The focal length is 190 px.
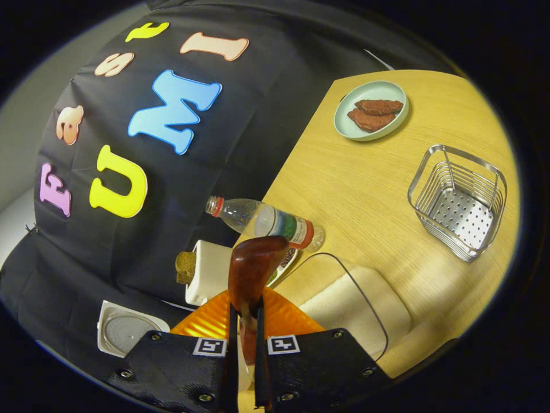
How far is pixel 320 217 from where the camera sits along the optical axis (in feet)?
1.291

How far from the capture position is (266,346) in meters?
0.063

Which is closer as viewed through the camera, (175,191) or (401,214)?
(401,214)

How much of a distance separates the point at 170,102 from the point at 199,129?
0.598 ft

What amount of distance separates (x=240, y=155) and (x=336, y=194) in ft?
1.412

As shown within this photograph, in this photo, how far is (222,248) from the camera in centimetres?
53.4

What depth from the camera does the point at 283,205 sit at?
0.557 m

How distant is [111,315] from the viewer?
0.879 feet

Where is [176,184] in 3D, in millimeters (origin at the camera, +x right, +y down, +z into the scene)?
(-392, -104, 665)

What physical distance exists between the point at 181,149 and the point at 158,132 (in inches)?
5.23

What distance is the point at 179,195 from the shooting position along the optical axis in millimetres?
687

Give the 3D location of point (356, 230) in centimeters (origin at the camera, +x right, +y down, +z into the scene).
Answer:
(14.2, 4.5, 29.5)

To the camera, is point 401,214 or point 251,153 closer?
point 401,214

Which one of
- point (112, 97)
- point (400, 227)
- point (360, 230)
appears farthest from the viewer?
point (112, 97)

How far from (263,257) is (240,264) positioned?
0.50 inches

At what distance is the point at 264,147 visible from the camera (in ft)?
2.180

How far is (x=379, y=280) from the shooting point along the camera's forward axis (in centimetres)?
19.9

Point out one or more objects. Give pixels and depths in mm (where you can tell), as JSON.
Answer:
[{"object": "rice tray", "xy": [363, 299]}, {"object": "wooden spoon", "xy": [252, 270], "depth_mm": 90}, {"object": "chopstick holder", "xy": [459, 201]}]
